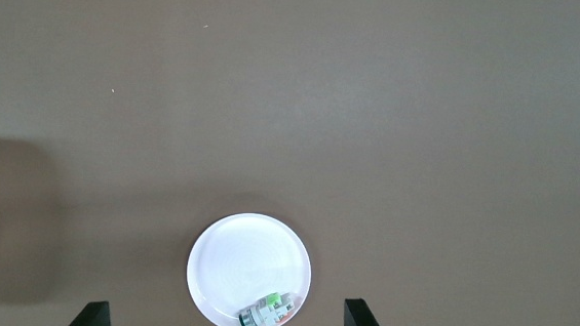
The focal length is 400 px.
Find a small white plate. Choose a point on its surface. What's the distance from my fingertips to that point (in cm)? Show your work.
Where the fingertips would meet: pixel (227, 308), depth: about 16.4 cm
Small white plate: pixel (247, 256), depth: about 60.3 cm
Ahead = object depth - fingertip depth = 60.3 - 16.4 = 43.9 cm
Right of the fingertips: about 0.2 cm
Down from the fingertips: about 8.2 cm
Straight-line distance = sqrt(ahead^2 + right^2 + down^2) = sqrt(43.9^2 + 0.2^2 + 8.2^2) = 44.7 cm
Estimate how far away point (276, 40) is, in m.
0.583
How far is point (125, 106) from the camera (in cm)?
59.0
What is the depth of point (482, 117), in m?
0.590
